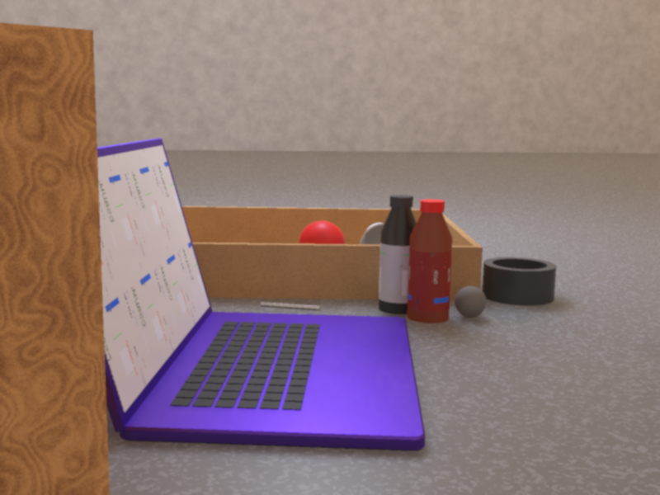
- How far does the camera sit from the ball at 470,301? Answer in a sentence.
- I'd estimate 989 mm.
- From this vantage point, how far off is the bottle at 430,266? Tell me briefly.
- Estimated at 966 mm.
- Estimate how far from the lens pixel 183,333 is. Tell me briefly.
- 831 mm or so.
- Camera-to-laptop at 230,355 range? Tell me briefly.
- Somewhere near 798 mm.
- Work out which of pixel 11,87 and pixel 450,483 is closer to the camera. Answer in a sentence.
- Pixel 11,87 is closest.
